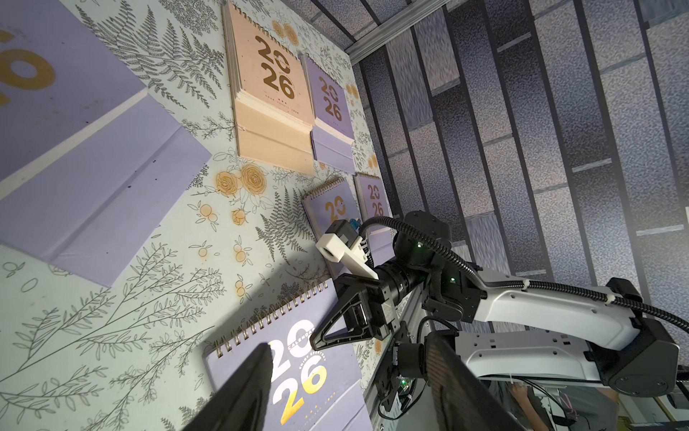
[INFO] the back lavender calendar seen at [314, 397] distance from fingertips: 26.9 centimetres
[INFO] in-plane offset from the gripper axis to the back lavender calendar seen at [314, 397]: left: 4.2 centimetres, then down: 24.1 centimetres
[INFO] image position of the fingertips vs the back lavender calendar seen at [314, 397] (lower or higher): higher
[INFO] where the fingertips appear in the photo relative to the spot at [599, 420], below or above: above
